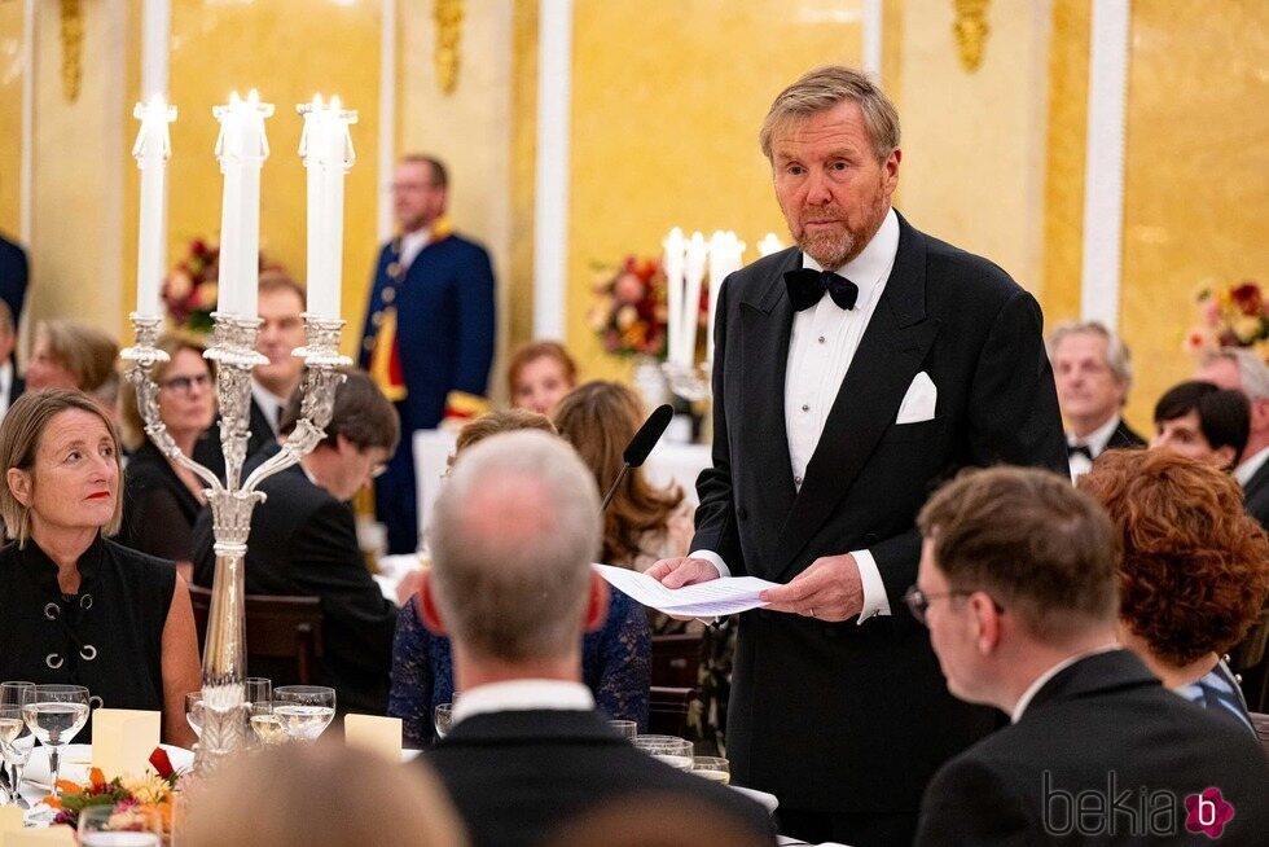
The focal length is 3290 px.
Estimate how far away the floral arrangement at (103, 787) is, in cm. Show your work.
Edges: (43, 801), (170, 810)
Real size: about 17.7 cm
Apparent size = sqrt((170 - 43)^2 + (810 - 801)^2) = 127 px
Distance = focal length * real size / apparent size = 3290 * 17.7 / 127 = 458.5 cm
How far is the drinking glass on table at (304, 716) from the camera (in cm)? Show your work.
Edges: (273, 712), (336, 712)
Real size: about 9.7 cm
Apparent size = 336 - 273 = 63 px
Distance = focal length * real size / apparent size = 3290 * 9.7 / 63 = 506.6 cm
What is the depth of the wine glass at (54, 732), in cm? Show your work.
Edges: (53, 684), (53, 792)
Real size: about 16.5 cm
Apparent size = 792 - 684 = 108 px
Distance = focal length * real size / apparent size = 3290 * 16.5 / 108 = 502.6 cm
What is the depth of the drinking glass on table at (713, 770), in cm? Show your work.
Edges: (693, 761), (730, 774)
Real size: about 6.2 cm
Apparent size = sqrt((730 - 693)^2 + (774 - 761)^2) = 39 px
Distance = focal length * real size / apparent size = 3290 * 6.2 / 39 = 523.0 cm
